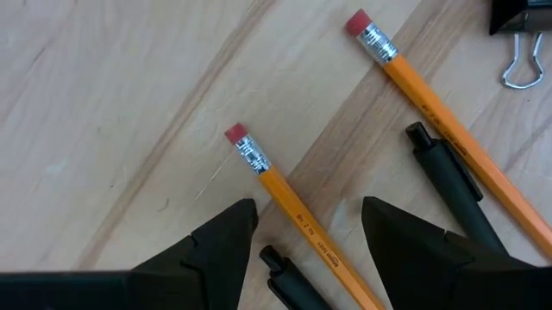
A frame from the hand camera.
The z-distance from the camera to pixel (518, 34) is 0.080 m.
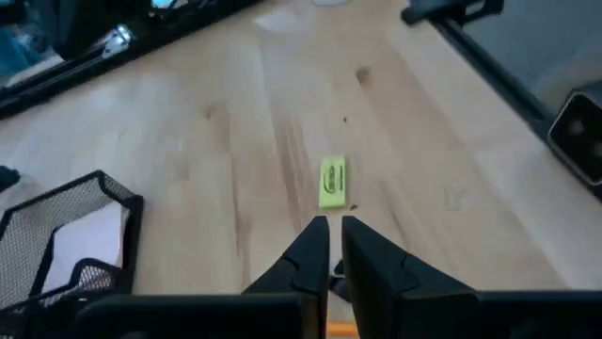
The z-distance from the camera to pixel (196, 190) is 0.280 m.
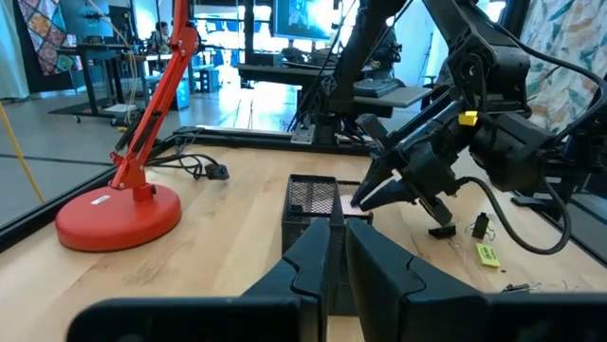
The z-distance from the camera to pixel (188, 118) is 3.570 m.
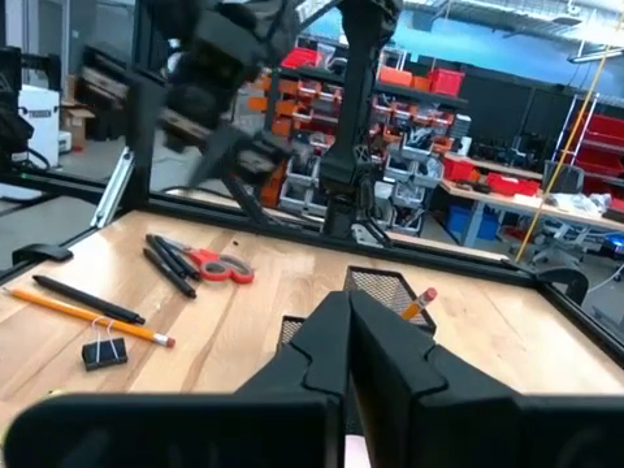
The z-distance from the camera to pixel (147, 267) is 0.520 m.
